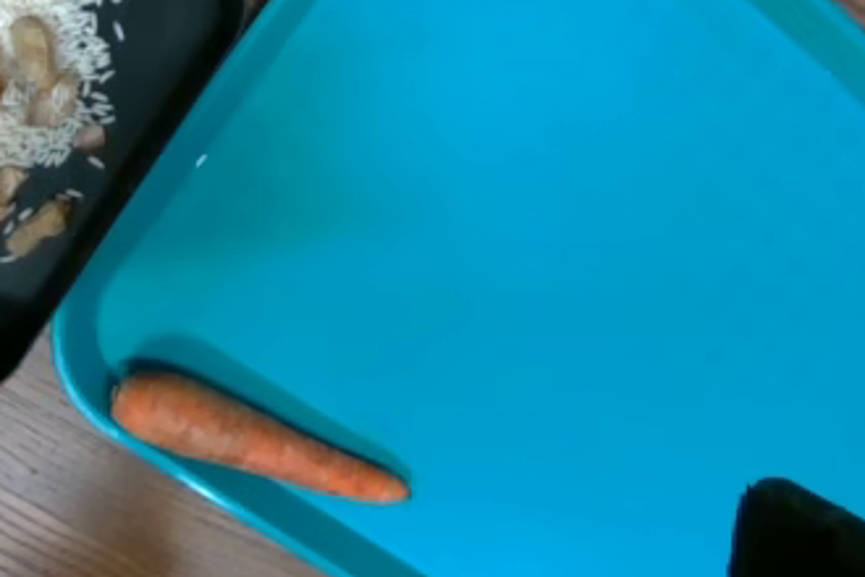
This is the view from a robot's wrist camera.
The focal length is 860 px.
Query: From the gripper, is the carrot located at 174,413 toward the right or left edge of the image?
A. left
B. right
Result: A
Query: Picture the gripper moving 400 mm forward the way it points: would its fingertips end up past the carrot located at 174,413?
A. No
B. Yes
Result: B
